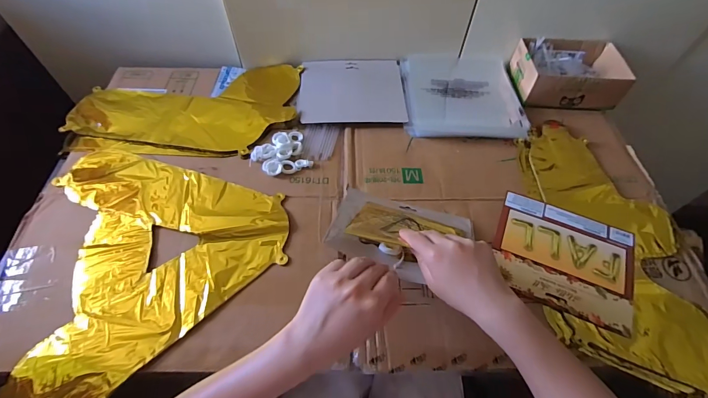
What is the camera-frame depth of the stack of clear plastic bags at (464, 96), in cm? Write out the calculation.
Opposite edges: (404, 95), (518, 97)
Actual size parallel to the image plane ~ 22.5 cm
Size in the image = sqrt((518 - 404)**2 + (97 - 95)**2) = 114 px
Focal length ~ 350 px
Distance from the camera = focal length * actual size / size in the image = 350 * 22.5 / 114 = 69.1 cm
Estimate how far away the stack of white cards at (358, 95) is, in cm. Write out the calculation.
Opposite edges: (296, 98), (404, 98)
Actual size parallel to the image plane ~ 21.2 cm
Size in the image = 404 - 296 = 108 px
Distance from the camera = focal length * actual size / size in the image = 350 * 21.2 / 108 = 68.7 cm
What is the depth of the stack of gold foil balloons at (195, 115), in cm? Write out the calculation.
Opposite edges: (59, 129), (289, 99)
Actual size parallel to the image plane ~ 43.1 cm
Size in the image = sqrt((289 - 59)**2 + (129 - 99)**2) = 232 px
Distance from the camera = focal length * actual size / size in the image = 350 * 43.1 / 232 = 65.0 cm
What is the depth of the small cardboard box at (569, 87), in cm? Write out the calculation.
Opposite edges: (509, 70), (635, 77)
Actual size parallel to the image plane ~ 24.7 cm
Size in the image = sqrt((635 - 509)**2 + (77 - 70)**2) = 126 px
Distance from the camera = focal length * actual size / size in the image = 350 * 24.7 / 126 = 68.6 cm
